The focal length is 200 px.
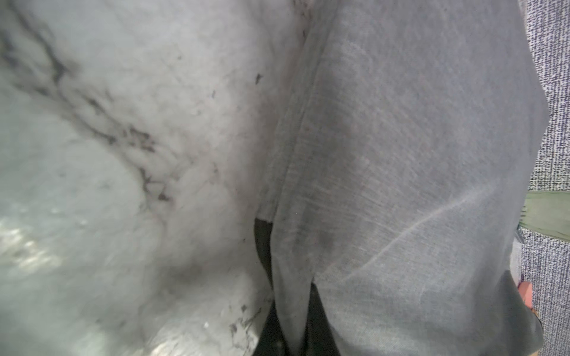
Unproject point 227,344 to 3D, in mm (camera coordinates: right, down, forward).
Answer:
(-31, 76, 98)

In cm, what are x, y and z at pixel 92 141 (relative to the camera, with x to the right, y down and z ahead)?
(-6.4, -1.2, 6.4)

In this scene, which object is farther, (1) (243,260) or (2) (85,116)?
(1) (243,260)

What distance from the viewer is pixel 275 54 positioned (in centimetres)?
9.1

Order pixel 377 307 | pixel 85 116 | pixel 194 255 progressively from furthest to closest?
pixel 377 307 > pixel 194 255 > pixel 85 116

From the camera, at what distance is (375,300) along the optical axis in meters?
0.113

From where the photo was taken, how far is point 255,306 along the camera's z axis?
0.104 metres

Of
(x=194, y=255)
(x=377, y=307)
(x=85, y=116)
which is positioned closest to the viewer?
(x=85, y=116)

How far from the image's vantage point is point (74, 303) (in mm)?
67

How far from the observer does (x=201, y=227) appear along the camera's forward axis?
8.5 centimetres

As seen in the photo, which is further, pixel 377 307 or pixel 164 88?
pixel 377 307

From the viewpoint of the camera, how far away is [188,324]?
87 millimetres

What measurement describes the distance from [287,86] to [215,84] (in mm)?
33

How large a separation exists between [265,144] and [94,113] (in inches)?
2.34

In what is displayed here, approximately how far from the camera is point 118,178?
0.069m

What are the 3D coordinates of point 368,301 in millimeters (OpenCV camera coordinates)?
(43, 63, 110)

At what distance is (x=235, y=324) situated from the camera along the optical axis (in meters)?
0.099

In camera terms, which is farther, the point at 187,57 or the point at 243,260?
the point at 243,260

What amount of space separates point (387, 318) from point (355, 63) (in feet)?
0.438

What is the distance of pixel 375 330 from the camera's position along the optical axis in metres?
0.118

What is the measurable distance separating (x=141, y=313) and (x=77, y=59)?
85 mm

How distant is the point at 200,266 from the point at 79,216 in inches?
1.74

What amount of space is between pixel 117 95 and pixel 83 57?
0.012 m
